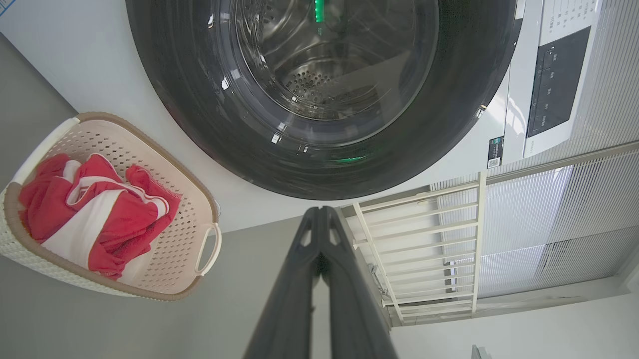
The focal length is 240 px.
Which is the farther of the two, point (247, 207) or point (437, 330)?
point (437, 330)

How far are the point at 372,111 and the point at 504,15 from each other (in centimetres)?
20.3

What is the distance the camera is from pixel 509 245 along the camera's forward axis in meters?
1.805

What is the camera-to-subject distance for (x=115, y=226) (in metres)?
0.351

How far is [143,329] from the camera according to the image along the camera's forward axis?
45.2 cm

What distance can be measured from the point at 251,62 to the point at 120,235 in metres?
0.331

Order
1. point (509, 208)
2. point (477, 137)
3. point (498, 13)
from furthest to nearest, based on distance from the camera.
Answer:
point (509, 208), point (477, 137), point (498, 13)

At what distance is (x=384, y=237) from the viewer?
5.557 feet

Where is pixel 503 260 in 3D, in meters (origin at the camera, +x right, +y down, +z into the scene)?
(1.464, 0.563, 1.897)

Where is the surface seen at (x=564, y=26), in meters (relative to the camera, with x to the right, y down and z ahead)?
(0.317, -0.214, 0.292)

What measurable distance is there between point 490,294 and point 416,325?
2.421ft

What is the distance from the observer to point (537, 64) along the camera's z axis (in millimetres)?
319

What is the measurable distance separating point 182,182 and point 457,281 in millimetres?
2130

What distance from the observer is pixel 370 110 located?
16.26 inches

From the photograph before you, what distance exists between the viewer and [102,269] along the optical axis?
0.335m

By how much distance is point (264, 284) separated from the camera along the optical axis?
0.889m

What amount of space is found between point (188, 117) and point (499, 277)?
2.540 meters

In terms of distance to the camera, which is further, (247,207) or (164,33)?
(247,207)

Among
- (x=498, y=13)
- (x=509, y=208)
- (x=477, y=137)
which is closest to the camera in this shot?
(x=498, y=13)

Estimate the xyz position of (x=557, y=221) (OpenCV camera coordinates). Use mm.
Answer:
(1681, 223, 1648)

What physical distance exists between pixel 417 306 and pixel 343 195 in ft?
6.544

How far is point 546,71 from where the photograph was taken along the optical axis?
1.062ft
